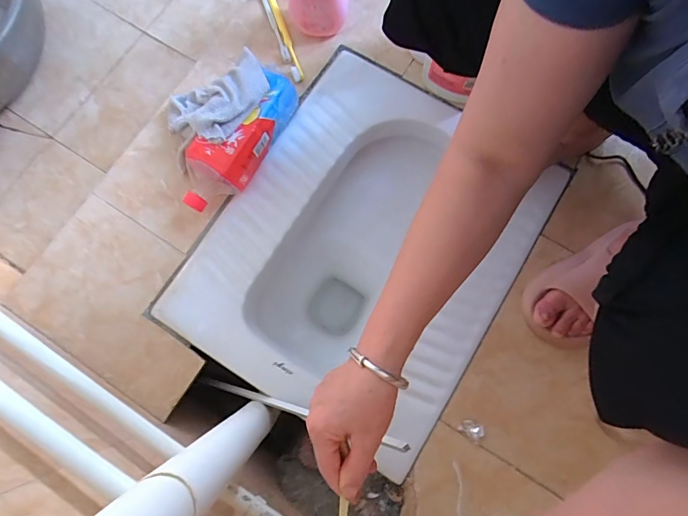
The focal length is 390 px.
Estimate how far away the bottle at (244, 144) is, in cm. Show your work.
Endpoints: (295, 87), (183, 199)
Physical size ≈ 22.6 cm
Size in pixels = √((295 − 183)² + (199 − 87)²) = 158 px
Depth = focal length × physical size / size in pixels = 390 × 22.6 / 158 = 55.8 cm
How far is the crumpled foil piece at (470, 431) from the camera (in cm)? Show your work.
Endpoints: (461, 422), (483, 437)
Physical size ≈ 3.5 cm
Size in pixels = √((483 − 461)² + (437 − 422)²) = 27 px
Depth = focal length × physical size / size in pixels = 390 × 3.5 / 27 = 50.6 cm
